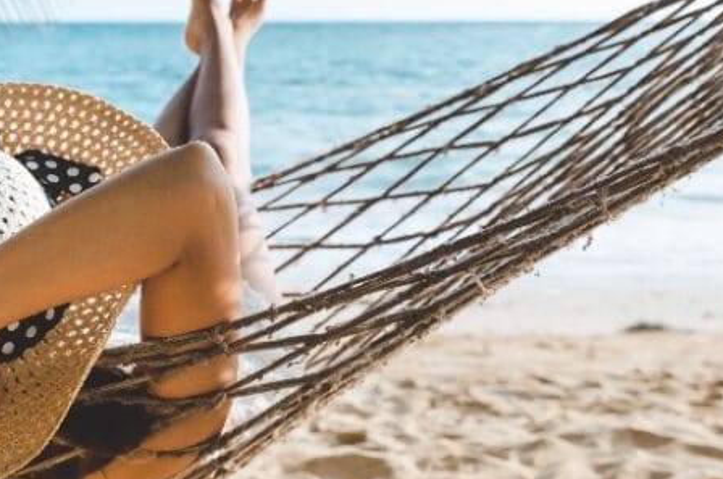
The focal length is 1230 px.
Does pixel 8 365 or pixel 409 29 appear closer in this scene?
pixel 8 365

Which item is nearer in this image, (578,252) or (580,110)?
(580,110)

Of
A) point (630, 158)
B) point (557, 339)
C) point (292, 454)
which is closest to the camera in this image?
point (630, 158)

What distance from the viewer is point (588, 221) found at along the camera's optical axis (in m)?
1.14

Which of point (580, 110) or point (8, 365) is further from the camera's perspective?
point (580, 110)

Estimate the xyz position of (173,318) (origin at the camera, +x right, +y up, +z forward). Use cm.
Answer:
(-17, -7, 110)

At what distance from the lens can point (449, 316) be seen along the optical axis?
115cm

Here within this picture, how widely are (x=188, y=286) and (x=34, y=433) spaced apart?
175 mm

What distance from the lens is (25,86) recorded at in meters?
1.32

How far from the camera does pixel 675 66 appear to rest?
1.71 m

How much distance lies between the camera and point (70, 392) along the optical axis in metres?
1.03

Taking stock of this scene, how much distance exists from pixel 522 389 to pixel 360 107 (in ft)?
29.4

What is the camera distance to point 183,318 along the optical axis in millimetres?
1103

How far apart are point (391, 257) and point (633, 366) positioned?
140 centimetres

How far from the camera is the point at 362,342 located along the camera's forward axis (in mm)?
1248

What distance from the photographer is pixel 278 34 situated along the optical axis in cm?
2004

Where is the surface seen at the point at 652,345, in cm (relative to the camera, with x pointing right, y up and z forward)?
(80, -29, 341)

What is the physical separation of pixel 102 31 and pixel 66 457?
19.4m

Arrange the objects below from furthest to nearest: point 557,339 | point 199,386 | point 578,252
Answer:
point 578,252 > point 557,339 > point 199,386

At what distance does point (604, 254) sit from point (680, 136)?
12.8 feet

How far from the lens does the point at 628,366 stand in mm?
3029

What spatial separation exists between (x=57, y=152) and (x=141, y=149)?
95mm

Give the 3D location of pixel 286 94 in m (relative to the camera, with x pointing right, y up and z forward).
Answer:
(-0.75, 1.45, 12.26)
